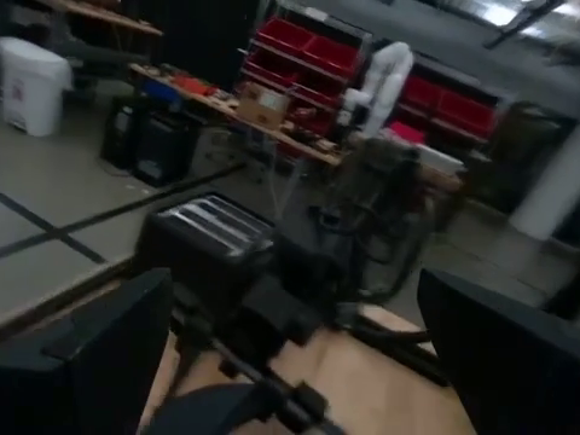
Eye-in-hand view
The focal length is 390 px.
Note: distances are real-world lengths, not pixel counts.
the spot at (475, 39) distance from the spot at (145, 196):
4.23 meters
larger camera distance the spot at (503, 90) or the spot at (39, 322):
the spot at (503, 90)
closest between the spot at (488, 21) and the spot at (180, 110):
the spot at (180, 110)
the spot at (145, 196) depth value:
2.95 meters
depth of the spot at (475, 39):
4.74 meters
